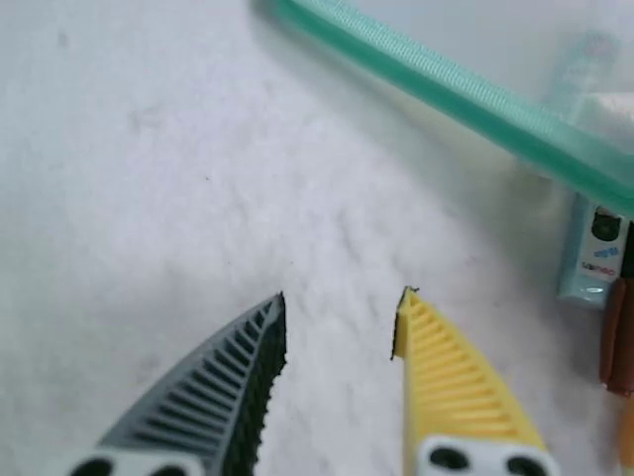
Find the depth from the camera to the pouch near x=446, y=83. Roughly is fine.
Somewhere near 18 centimetres.

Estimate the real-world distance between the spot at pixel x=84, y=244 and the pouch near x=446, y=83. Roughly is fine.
roughly 16 centimetres

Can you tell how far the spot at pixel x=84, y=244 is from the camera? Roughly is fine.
Approximately 19 centimetres.

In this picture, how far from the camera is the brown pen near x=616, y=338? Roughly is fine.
Around 15 centimetres.

